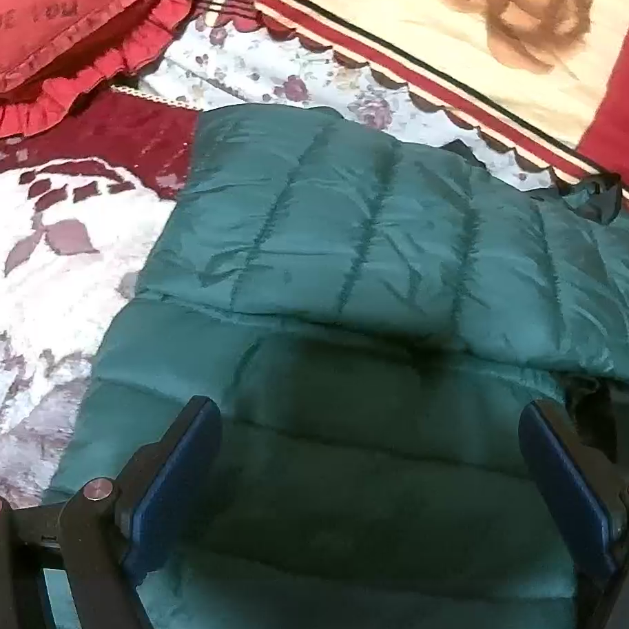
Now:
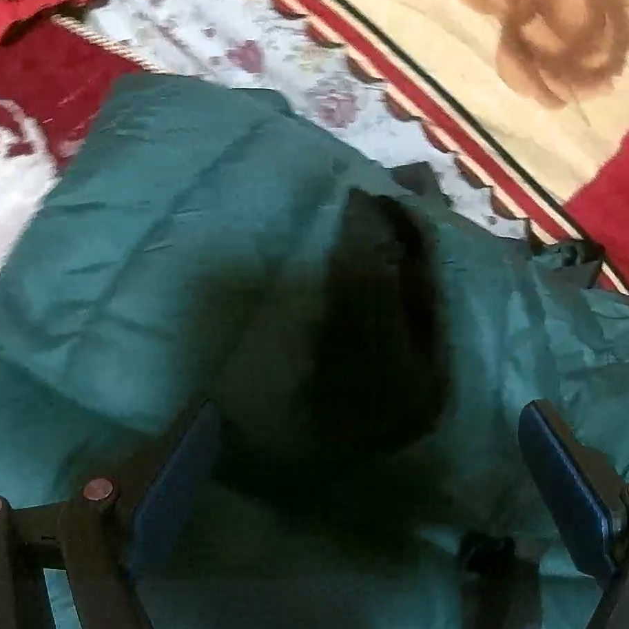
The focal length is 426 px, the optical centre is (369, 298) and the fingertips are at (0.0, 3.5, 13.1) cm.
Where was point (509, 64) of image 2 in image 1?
[500, 47]
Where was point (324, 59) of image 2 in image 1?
[355, 78]
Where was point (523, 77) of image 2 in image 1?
[513, 55]
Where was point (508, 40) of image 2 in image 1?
[493, 29]
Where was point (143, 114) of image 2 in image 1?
[240, 128]
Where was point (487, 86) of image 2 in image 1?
[488, 69]
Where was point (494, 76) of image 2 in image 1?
[491, 60]
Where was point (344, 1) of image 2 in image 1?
[357, 28]
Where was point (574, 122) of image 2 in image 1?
[565, 79]
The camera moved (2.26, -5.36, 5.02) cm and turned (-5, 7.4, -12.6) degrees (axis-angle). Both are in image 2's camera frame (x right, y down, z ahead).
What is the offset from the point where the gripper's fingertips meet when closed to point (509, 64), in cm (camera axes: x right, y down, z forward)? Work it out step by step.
Match in image 1: (500, 47)
Lens distortion: too large to triangulate
Estimated depth ~ 25.6 cm
Right of the camera ~ 9.8 cm
Down from the camera ~ -16.5 cm
From the fingertips = (right, down, depth) - fingertips = (9.8, -16.5, 25.6) - (0.0, 3.5, 13.1) = (9.8, -20.0, 12.5) cm
Between the fingers? no
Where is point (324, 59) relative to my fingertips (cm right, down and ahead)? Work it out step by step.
Match in image 1: (355, 78)
Lens distortion: large, but it has little effect on this depth
Without the rotation = (355, 78) rotated by (5, -7.4, 12.6) degrees = (353, 24)
Shift in y = 24 - 59 = -35 px
Pixels from centre = 24 - 298 = -274 px
Depth = (focal length * move down - pixels from centre * move ahead) / shift = (426 * (-5.36) - (-274) * 5.02) / (-35) = (-2283.36 - (-1375.48)) / (-35) = -907.88 / (-35) = 25.9 cm
Right of the camera ~ -3.1 cm
Down from the camera ~ -16.4 cm
From the fingertips = (right, down, depth) - fingertips = (-3.1, -16.4, 25.9) - (0.0, 3.5, 13.1) = (-3.1, -19.9, 12.8) cm
Between the fingers? no
